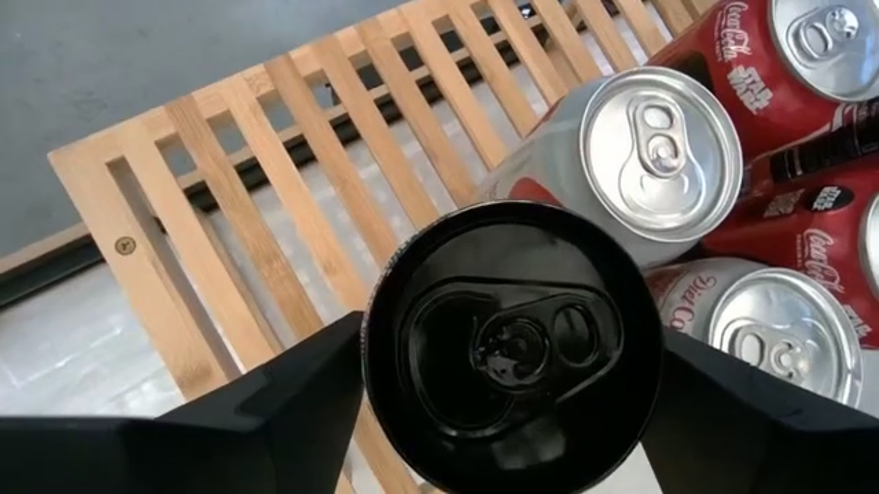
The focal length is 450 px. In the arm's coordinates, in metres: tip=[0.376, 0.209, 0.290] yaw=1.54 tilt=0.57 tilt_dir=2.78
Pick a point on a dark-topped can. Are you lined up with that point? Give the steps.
Dark-topped can: at (508, 343)
Going straight down, the gripper lands at: (484, 329)
Gap right in the image ≈ -0.003 m
Gap up in the image ≈ -0.003 m
Image right, in the arm's axes = (cos(yaw), sin(yaw)) = (cos(1.54), sin(1.54)) = (0.031, 1.000)
Image up, in the arm's axes = (-sin(yaw), cos(yaw)) = (-1.000, 0.031)
Move = gap right × image right + gap up × image up = -0.003 × (0.031, 1.000) + (-0.003) × (-1.000, 0.031) = (0.003, -0.003) m
Goal = tip + move = (0.376, 0.209) + (0.003, -0.003) = (0.379, 0.206) m
Distance to move = √(0.003² + (-0.003)²) = 0.004 m
Lined up (within 0.02 m)? 0.004 < 0.02, so yes
